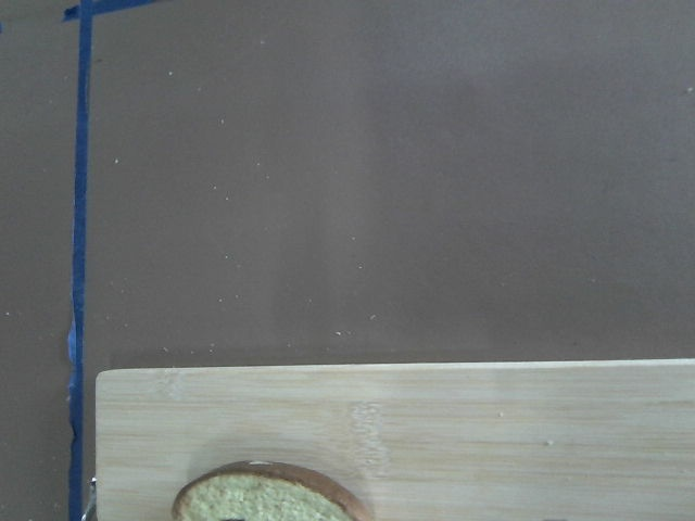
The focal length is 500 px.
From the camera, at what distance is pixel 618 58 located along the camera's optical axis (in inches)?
10.15

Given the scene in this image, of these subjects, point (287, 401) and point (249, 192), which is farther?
point (249, 192)

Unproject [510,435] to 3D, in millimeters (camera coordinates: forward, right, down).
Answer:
(246, 79, 87)

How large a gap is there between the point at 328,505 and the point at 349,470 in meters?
0.02

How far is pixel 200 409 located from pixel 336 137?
17.5 centimetres

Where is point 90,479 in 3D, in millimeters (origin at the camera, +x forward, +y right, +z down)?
(315, -162, 139)

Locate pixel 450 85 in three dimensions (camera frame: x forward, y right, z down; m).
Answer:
(0.278, 0.056, -0.096)

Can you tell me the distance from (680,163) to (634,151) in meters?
0.02

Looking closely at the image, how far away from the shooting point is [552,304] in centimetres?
25.8

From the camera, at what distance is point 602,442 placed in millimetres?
235

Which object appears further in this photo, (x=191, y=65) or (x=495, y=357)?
(x=191, y=65)

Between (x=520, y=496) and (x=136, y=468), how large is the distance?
0.21 metres

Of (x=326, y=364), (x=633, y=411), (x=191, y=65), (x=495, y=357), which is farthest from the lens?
(x=191, y=65)

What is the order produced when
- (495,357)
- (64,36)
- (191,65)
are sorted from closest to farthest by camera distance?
(495,357), (191,65), (64,36)

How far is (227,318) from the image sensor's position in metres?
0.30

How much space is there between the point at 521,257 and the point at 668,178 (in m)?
0.08

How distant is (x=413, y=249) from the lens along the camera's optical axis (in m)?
0.28

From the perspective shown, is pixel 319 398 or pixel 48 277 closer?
pixel 319 398

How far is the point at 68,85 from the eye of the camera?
343 millimetres

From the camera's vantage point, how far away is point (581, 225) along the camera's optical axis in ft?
0.84

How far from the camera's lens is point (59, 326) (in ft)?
1.08

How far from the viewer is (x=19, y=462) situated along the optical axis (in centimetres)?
32.9

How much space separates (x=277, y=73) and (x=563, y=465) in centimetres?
26.5
